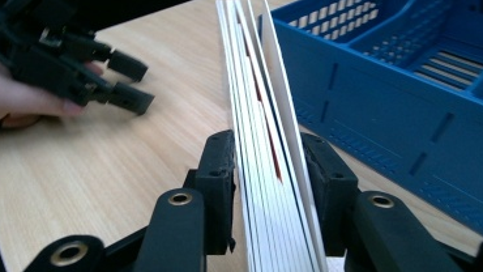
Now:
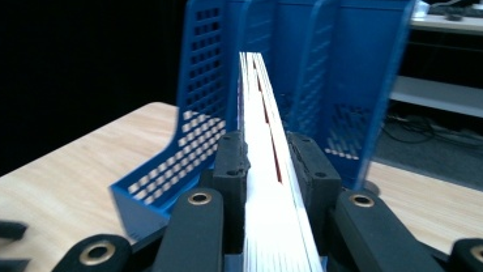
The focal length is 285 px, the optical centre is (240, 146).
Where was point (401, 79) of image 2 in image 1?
out of view
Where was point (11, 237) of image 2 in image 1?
[131, 76]
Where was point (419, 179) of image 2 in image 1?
out of view
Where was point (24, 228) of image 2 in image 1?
[144, 68]
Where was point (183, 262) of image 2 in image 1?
on the gripper
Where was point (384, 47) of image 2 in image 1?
out of view
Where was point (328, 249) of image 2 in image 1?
on the gripper
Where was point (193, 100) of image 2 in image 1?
out of view
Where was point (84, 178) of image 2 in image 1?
[200, 35]
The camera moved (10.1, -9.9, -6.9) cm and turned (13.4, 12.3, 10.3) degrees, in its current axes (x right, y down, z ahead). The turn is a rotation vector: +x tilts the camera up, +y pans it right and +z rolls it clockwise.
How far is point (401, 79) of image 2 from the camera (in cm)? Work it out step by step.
Same point in image 1: out of view, so can't triangulate
Depth by eye ≈ 179.8 cm
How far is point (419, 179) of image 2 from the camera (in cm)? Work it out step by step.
Same point in image 1: out of view, so can't triangulate
Depth by eye ≈ 46.5 cm
